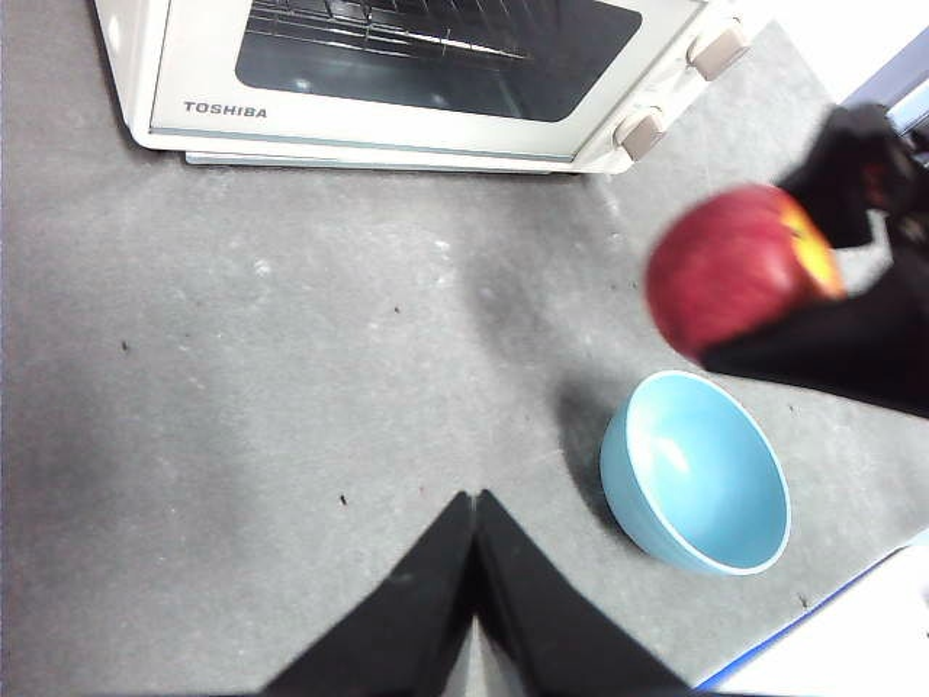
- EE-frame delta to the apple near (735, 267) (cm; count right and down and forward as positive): [+10, -1, +15]
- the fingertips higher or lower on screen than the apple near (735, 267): lower
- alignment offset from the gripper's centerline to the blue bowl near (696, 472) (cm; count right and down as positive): [+14, +16]
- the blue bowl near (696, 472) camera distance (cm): 43
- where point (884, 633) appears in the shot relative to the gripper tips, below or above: below
